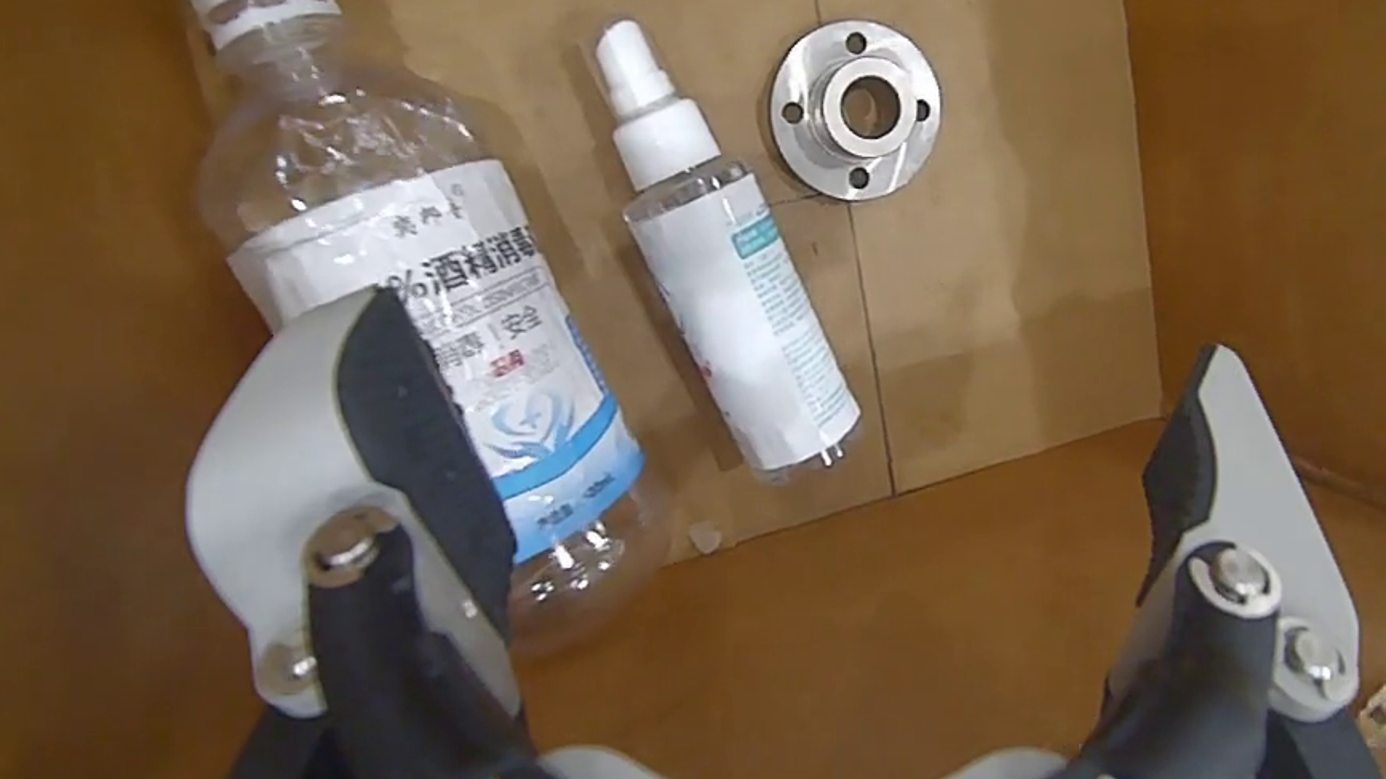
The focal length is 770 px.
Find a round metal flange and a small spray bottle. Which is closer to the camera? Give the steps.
Round metal flange: at (857, 107), depth ≈ 25.2 cm
Small spray bottle: at (732, 298), depth ≈ 21.4 cm
Depths: 21.4 < 25.2
Closer: small spray bottle
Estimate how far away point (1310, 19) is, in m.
0.207
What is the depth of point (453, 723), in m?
0.066
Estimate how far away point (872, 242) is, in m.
0.265
